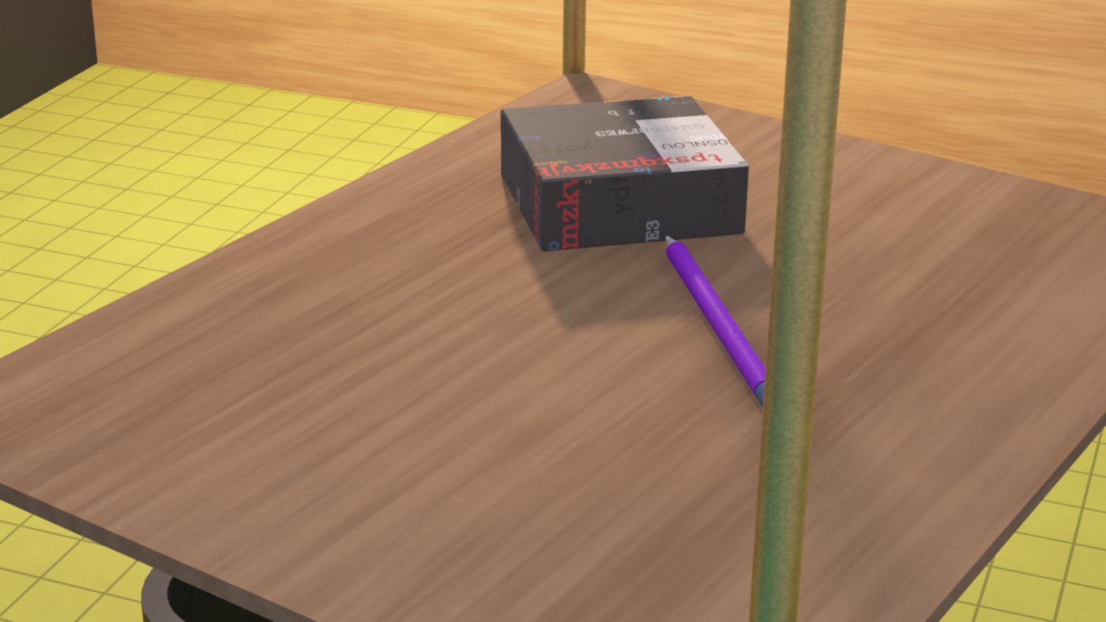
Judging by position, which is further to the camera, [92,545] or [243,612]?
[92,545]

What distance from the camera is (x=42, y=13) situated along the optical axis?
63.45 inches

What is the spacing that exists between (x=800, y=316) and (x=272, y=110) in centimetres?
126.6

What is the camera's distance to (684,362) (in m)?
0.64

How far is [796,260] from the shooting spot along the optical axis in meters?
0.38

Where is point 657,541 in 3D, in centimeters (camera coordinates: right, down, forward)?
(2.9, 6.4, 54.3)

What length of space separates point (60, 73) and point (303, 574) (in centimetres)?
120.7

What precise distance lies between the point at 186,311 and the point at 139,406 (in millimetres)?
66

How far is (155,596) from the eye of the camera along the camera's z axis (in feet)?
2.99

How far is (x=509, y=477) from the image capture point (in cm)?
57.2

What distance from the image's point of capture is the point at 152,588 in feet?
3.01

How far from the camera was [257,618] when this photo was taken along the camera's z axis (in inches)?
38.31

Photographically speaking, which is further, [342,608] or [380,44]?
[380,44]

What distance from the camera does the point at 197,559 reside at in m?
0.53

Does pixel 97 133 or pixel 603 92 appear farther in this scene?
pixel 97 133

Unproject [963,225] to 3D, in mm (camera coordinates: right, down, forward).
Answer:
(153, -32, 736)

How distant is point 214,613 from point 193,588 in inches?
0.91
